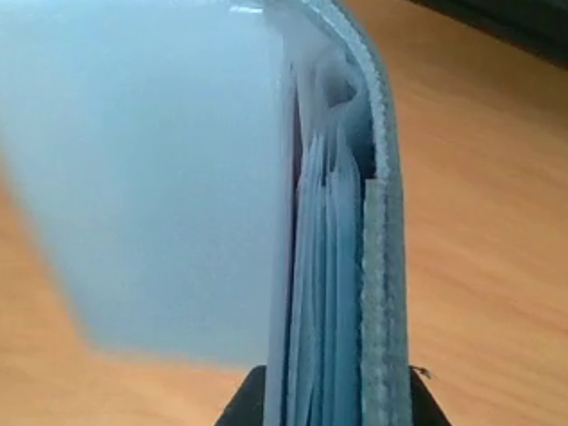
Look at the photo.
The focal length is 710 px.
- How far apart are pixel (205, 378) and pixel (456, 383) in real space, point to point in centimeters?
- 12.3 cm
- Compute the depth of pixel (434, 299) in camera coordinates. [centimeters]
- 33.2 cm
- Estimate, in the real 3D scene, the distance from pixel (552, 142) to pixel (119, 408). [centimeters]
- 25.2 cm
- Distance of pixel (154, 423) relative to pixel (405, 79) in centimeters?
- 21.3 cm
